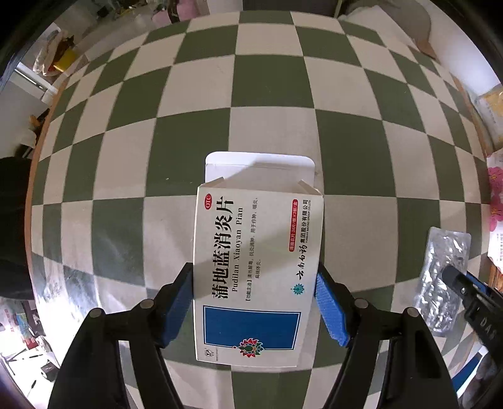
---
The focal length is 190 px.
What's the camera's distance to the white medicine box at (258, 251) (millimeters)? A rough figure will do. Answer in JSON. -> {"result_mm": 98}
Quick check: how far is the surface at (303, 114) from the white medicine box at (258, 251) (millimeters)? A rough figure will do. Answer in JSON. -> {"result_mm": 148}
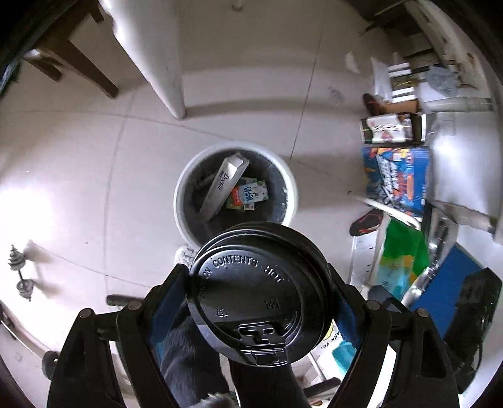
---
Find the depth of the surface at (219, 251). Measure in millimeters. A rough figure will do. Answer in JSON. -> {"result_mm": 88}
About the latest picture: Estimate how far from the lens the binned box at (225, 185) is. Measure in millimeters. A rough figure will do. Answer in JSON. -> {"result_mm": 416}
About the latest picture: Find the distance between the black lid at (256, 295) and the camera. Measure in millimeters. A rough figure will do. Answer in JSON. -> {"result_mm": 83}
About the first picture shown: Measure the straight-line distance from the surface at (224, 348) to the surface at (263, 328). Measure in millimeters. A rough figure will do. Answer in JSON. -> {"result_mm": 29}
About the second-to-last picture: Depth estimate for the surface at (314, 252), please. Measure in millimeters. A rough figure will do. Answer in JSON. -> {"result_mm": 99}
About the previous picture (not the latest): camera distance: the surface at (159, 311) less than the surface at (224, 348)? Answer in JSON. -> {"result": true}
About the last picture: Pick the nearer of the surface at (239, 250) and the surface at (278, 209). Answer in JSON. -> {"result": "surface at (239, 250)"}
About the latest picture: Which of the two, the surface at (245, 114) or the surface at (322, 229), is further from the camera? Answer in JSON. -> {"result": "surface at (322, 229)"}
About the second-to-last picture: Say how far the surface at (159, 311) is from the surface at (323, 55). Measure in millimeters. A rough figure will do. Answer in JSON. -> {"result_mm": 303}
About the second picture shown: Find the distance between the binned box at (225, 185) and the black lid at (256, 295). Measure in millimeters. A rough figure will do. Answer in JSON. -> {"result_mm": 352}
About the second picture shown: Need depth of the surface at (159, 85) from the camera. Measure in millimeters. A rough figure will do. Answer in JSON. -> {"result_mm": 246}
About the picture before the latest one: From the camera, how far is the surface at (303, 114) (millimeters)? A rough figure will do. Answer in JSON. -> {"result_mm": 170}
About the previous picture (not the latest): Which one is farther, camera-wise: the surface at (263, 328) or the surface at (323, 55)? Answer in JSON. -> {"result": "surface at (323, 55)"}
